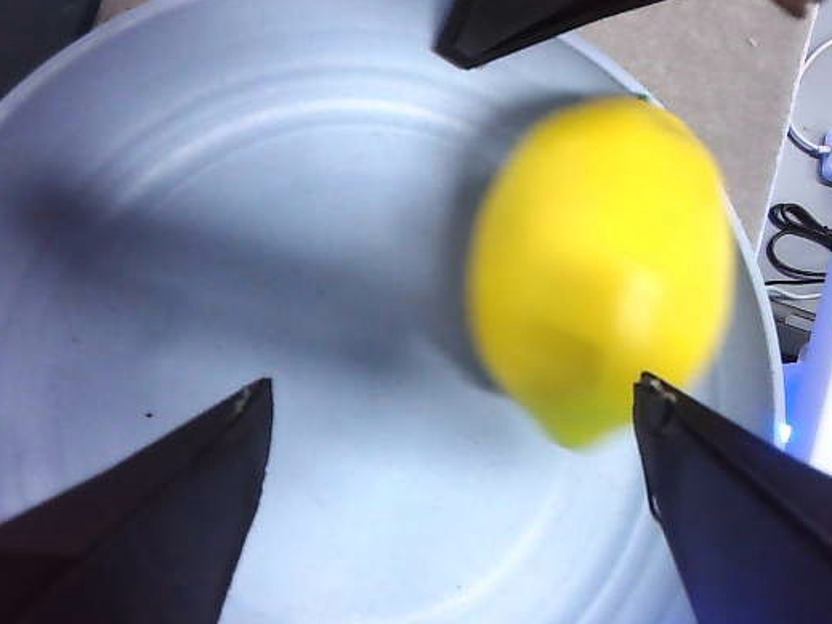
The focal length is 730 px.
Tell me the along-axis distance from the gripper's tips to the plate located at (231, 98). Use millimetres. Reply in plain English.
The along-axis distance from the fingertips to the plate located at (231, 98) works out to 90 mm.
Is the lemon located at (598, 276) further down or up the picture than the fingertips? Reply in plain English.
In the picture, the lemon located at (598, 276) appears further up.
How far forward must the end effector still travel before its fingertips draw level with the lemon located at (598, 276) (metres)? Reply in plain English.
The remaining forward travel before the fingers are even with the lemon located at (598, 276) is 0.064 m.
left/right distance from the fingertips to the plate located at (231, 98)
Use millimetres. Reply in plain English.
To line the gripper up with the plate located at (231, 98), it needs to move 60 mm left.
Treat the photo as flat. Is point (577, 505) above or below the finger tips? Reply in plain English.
Point (577, 505) appears below the finger tips in the photo.
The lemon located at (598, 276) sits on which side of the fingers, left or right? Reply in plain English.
From the hand's current position, the lemon located at (598, 276) is to the right.
